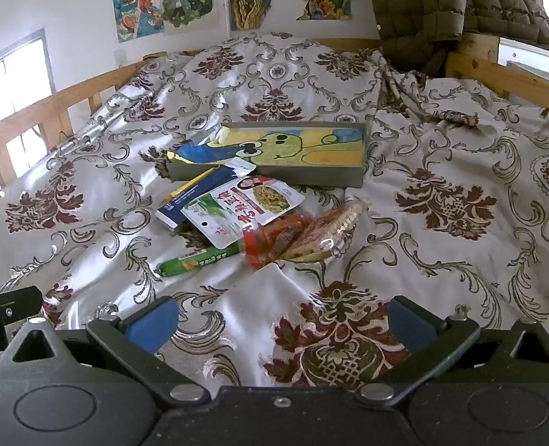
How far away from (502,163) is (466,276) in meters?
0.219

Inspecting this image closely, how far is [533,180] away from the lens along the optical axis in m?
0.350

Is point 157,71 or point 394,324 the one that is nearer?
point 394,324

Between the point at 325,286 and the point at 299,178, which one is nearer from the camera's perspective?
the point at 325,286

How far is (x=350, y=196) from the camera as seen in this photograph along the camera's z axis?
465 millimetres

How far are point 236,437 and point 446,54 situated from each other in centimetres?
105.1

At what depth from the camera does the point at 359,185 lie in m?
0.500

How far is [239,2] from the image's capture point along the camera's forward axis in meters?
1.172

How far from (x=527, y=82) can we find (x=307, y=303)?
619 millimetres

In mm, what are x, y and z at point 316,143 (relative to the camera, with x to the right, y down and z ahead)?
(90, -170, 675)

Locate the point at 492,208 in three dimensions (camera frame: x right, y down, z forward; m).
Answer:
(0.316, -0.021, 0.393)

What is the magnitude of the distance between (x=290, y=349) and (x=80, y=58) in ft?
5.704

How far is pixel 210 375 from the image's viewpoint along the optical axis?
9.90 inches

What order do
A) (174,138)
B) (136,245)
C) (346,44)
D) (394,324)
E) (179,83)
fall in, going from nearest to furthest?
(394,324) < (136,245) < (174,138) < (179,83) < (346,44)

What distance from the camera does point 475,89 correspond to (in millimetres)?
625

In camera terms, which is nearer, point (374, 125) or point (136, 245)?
point (136, 245)

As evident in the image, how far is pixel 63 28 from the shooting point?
1.196 m

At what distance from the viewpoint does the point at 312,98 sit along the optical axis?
858 mm

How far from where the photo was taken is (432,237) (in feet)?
1.257

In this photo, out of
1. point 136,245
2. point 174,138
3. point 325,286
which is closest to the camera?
point 325,286

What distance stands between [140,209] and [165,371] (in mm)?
442

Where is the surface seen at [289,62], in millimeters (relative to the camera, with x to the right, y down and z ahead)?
(45, -499, 923)

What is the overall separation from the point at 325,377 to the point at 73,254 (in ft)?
1.152
